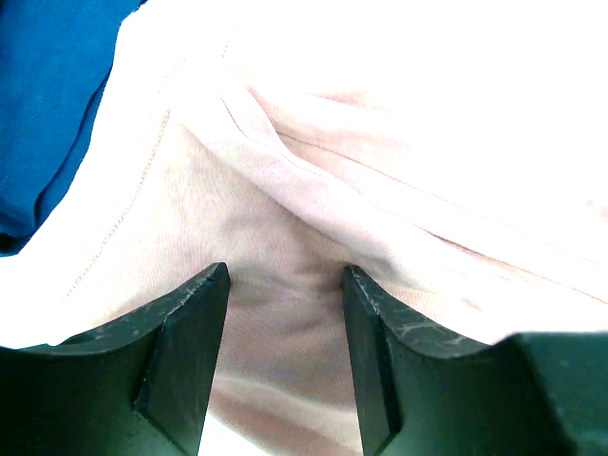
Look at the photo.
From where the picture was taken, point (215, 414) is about 16.1 centimeters away.
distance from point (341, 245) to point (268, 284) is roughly 3.5 centimeters
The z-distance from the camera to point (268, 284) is 15.7 centimeters.
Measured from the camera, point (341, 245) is 15.4 centimeters away.
